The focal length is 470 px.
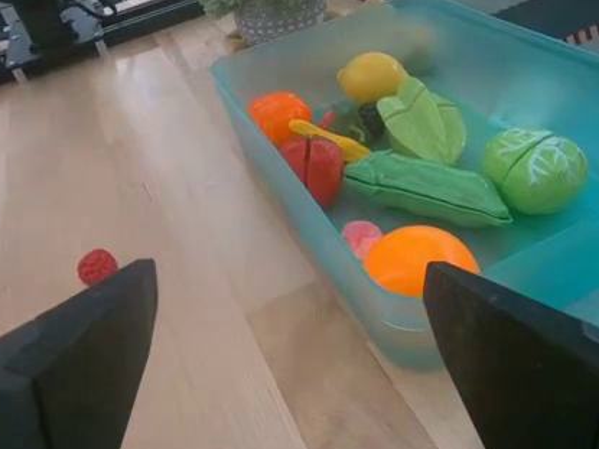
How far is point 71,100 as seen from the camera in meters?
0.49

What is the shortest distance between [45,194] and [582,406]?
0.40 meters

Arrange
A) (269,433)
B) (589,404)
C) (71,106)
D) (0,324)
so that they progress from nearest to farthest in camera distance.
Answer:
(589,404) < (269,433) < (0,324) < (71,106)

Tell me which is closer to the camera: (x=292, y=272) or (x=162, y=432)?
(x=162, y=432)

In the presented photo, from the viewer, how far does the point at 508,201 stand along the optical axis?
0.874 feet

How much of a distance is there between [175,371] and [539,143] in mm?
227

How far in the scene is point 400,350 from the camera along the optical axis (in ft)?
0.71

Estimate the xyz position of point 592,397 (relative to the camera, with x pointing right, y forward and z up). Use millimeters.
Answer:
(39, 67, -23)

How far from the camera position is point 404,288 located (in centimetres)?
21.1

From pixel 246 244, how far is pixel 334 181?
69 mm

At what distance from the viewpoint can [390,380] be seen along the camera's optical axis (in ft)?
0.74

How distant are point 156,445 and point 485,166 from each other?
227 millimetres

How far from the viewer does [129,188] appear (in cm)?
36.0

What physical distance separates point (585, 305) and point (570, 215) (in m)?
0.06

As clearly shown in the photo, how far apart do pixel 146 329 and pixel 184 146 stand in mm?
318

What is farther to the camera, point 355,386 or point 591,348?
point 355,386

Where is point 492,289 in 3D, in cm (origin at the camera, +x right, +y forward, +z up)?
(3.6, 9.3, -1.2)

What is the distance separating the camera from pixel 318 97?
0.39 meters

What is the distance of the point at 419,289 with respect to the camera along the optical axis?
0.687ft

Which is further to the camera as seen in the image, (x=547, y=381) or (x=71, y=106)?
(x=71, y=106)

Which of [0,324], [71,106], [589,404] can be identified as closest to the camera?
[589,404]

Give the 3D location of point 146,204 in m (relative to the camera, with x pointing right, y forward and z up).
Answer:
(-0.115, 0.342, 0.015)

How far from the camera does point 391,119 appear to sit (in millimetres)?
313
